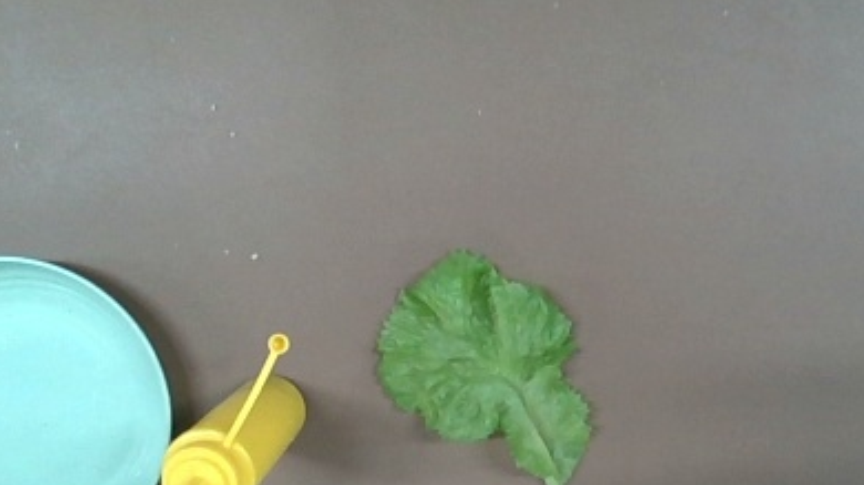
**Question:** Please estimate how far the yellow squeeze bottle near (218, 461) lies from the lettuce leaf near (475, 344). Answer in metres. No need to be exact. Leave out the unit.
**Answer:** 0.19

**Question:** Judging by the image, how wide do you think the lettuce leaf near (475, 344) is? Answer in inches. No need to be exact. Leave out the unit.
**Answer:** 6

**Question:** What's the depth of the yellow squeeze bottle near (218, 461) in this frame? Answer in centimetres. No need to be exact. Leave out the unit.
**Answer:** 41

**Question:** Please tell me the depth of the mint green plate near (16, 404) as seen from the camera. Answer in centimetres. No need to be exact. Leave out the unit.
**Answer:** 56

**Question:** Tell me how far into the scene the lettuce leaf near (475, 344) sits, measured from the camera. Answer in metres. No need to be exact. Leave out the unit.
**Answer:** 0.54

